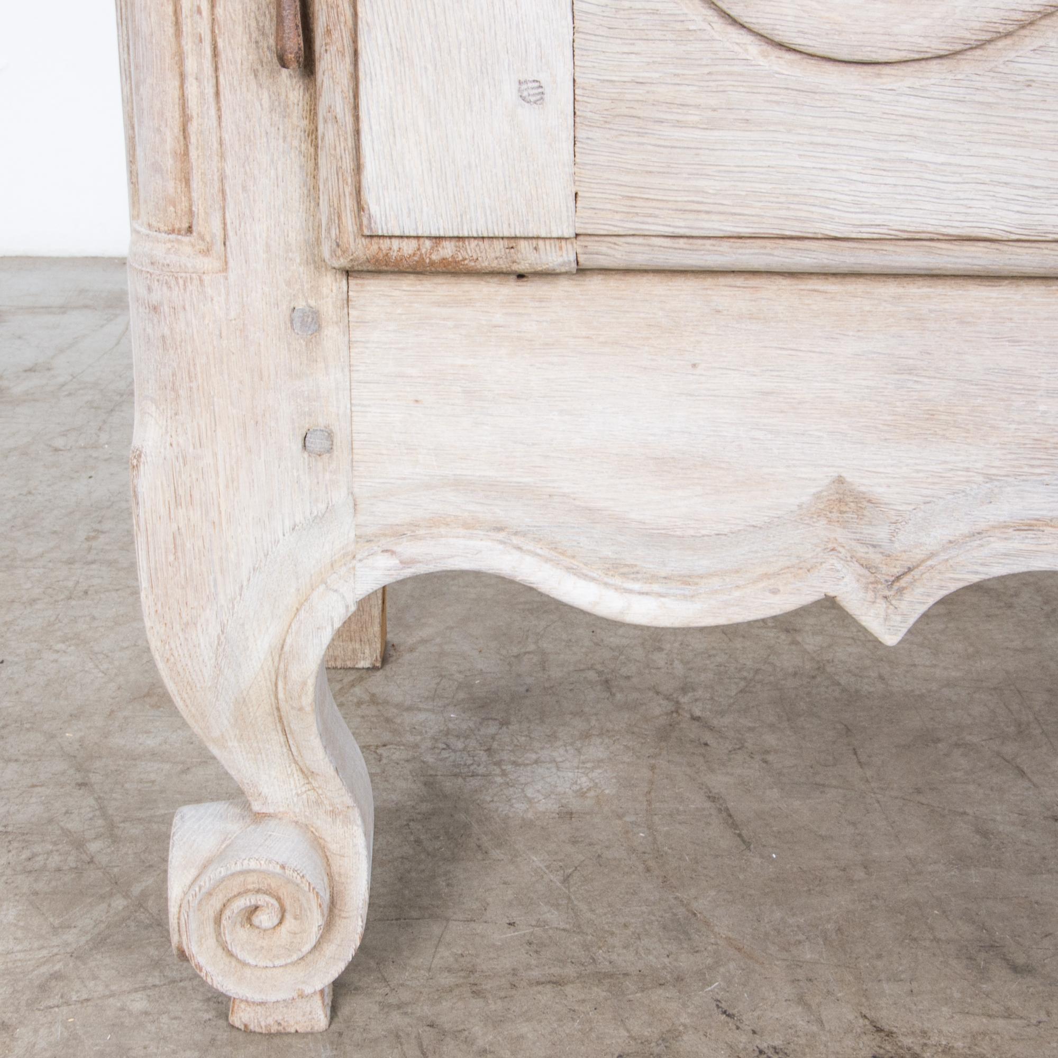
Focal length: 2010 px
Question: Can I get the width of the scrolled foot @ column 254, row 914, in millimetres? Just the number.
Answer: 78

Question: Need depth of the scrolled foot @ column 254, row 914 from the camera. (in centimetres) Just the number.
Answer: 95.0

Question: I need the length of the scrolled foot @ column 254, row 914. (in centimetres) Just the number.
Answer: 11.5

